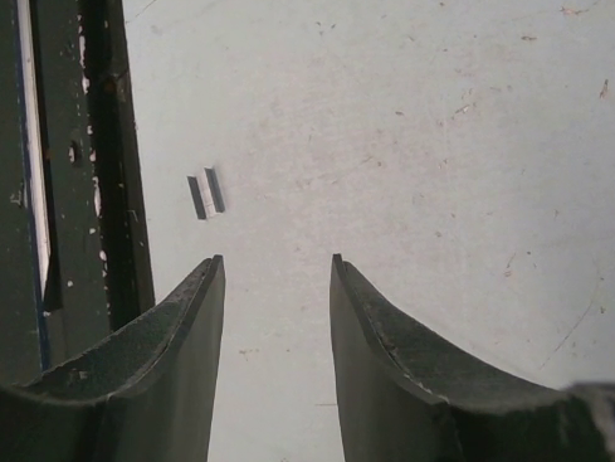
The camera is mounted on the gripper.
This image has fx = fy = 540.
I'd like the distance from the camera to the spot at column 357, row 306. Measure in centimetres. 10.7 cm
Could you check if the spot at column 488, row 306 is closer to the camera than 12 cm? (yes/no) no
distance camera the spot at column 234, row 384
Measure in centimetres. 29.3 cm
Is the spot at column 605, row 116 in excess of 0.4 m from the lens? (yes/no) no
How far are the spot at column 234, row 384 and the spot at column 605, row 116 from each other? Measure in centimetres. 21.7 cm
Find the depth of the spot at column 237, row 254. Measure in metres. 0.293 m
